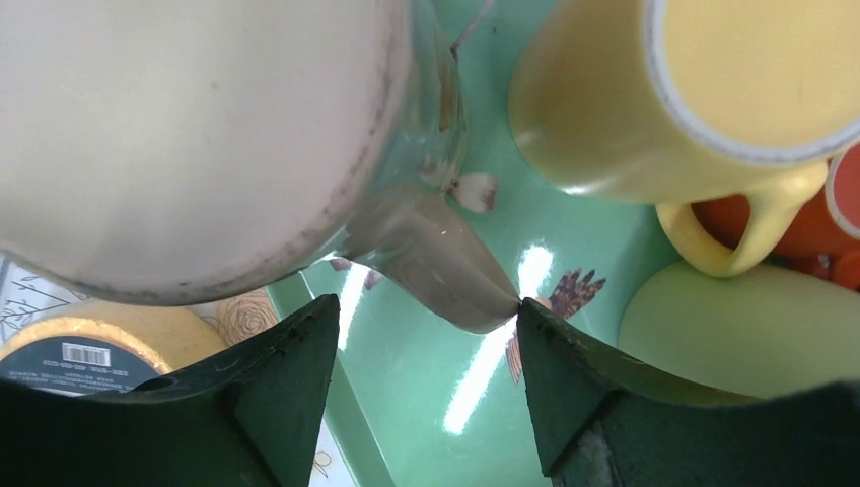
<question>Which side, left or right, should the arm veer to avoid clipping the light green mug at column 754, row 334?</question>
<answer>left</answer>
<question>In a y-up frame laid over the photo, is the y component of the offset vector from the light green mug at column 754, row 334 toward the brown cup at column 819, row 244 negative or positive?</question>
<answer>positive</answer>
